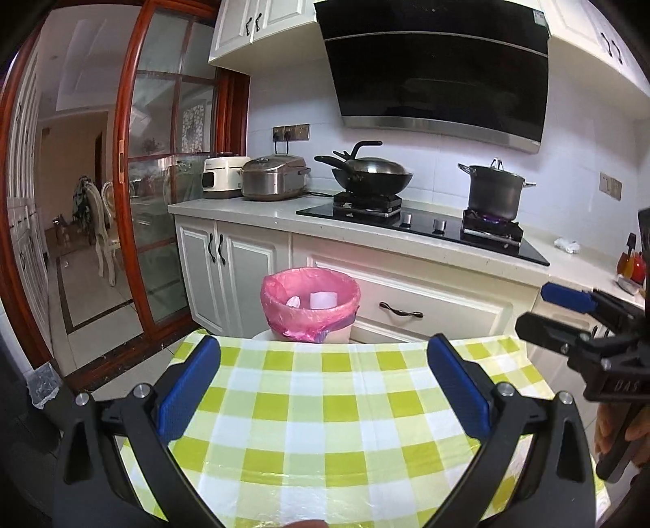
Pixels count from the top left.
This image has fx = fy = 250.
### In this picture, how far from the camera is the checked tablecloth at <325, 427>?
331 millimeters

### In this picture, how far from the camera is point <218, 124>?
1320 millimeters

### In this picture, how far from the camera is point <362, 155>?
1150 millimeters

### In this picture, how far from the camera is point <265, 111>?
1317 millimeters

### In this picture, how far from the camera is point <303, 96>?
1170 millimeters

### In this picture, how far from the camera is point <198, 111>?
1205 millimeters

